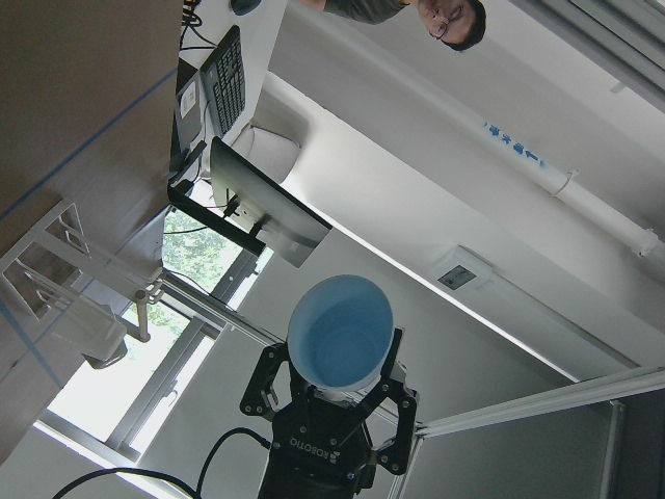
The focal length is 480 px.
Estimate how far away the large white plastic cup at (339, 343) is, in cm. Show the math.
Real size ~ 8.5 cm
Endpoints: (339, 276), (339, 390)
Size in pixels = 390 - 276 = 114 px
Distance = focal length * real size / size in pixels = 480 * 8.5 / 114 = 35.8 cm
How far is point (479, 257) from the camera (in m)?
2.658
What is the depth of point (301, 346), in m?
0.368
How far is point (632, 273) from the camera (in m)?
2.560
